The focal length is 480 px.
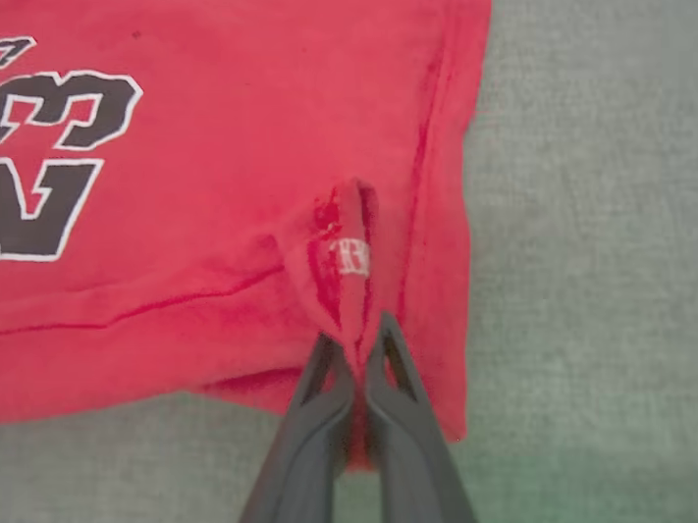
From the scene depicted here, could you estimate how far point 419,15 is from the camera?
0.622ft

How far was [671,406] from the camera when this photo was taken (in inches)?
5.51

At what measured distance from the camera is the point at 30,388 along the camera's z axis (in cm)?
14.6

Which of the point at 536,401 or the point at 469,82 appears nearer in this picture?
the point at 536,401

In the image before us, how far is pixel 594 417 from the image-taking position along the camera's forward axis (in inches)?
5.57

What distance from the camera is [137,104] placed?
183mm

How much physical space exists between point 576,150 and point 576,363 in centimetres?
8.3

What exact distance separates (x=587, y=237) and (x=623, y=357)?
0.137 ft

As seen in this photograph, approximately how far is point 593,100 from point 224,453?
18.9 centimetres

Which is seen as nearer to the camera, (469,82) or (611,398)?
(611,398)

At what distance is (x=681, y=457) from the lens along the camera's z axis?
0.441 feet

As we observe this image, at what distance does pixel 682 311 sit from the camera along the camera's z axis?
0.151 m

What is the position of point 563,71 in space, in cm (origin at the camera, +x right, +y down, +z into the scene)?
(9.1, -8.0, 20.2)

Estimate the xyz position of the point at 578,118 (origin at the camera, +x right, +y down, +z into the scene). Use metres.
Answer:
(0.091, -0.057, 0.190)

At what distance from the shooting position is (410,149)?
0.164 m

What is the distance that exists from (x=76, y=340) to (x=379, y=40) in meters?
0.150
